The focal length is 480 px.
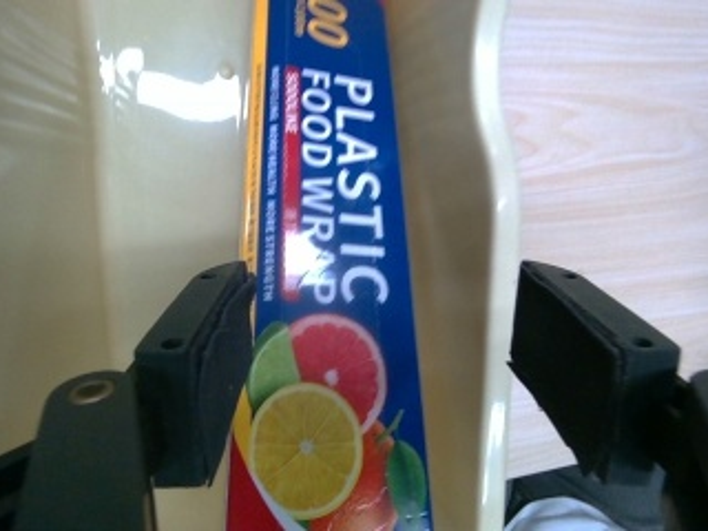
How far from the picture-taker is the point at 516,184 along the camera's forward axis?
0.146 meters

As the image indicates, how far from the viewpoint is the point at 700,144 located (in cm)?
35.0

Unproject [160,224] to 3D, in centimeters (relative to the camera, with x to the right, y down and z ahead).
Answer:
(-10.8, -2.3, 26.4)

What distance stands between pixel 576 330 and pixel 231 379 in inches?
2.40

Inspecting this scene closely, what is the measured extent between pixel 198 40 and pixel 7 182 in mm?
138

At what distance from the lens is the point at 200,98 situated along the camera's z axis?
0.850 ft

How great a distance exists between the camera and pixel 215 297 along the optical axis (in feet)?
0.279

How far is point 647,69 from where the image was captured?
0.327m

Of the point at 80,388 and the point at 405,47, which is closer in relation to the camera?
the point at 80,388

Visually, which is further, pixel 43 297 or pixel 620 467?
pixel 43 297

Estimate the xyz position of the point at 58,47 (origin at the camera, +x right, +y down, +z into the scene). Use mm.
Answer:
(-133, -98, 210)

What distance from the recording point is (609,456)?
2.95 inches

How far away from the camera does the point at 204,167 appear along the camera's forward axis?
26.6 cm

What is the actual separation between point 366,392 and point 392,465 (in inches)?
0.87

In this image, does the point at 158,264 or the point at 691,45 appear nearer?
the point at 158,264

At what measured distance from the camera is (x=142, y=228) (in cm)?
26.1

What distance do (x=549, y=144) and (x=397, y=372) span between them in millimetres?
237

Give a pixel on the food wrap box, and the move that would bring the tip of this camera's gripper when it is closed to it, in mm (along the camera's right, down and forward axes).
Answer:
(337, 277), offset (-11, -4, 32)
